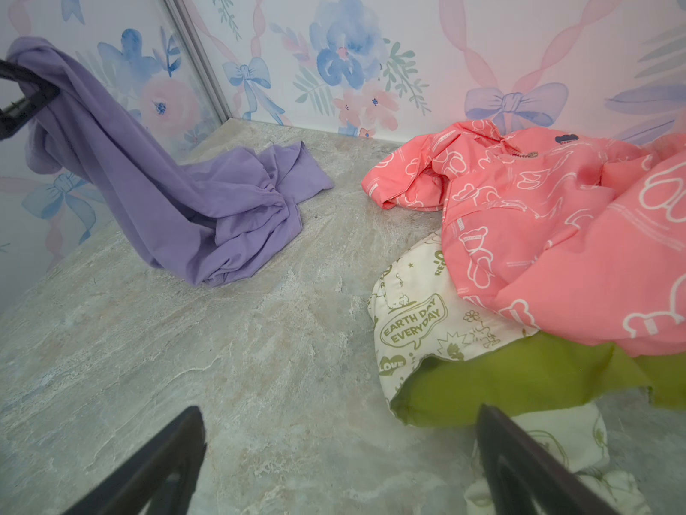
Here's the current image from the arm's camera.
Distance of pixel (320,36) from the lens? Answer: Pixel (320,36) sits about 534 millimetres away.
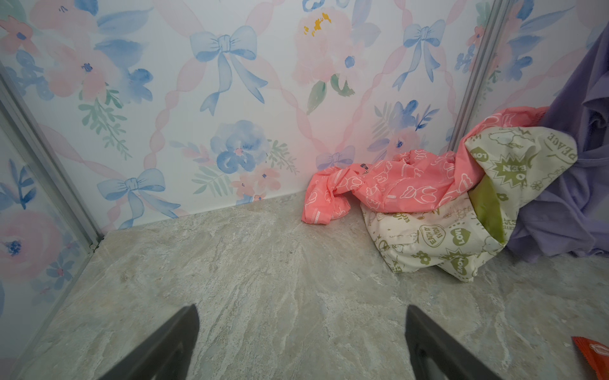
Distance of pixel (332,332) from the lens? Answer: Pixel (332,332) sits about 322 millimetres away.
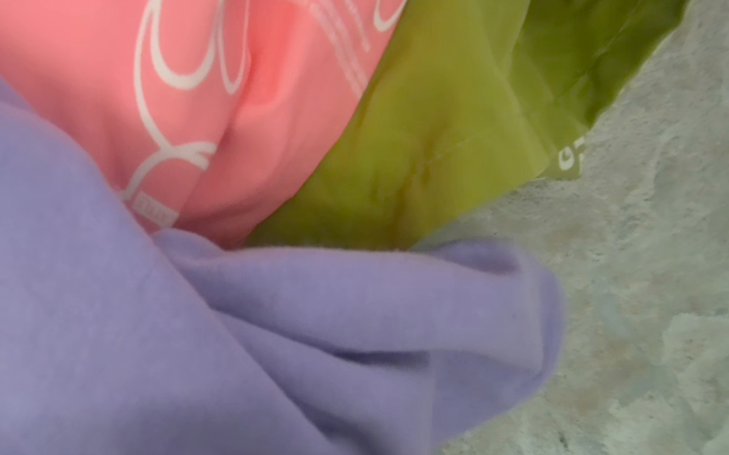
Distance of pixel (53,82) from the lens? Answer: Pixel (53,82) sits about 78 millimetres away.
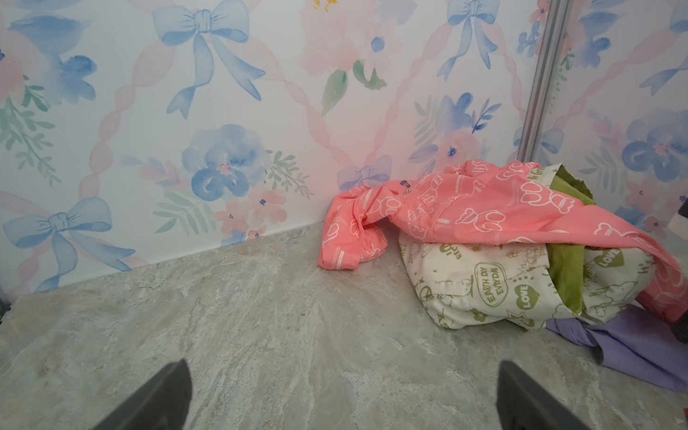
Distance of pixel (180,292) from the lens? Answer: Pixel (180,292) sits about 513 millimetres away.
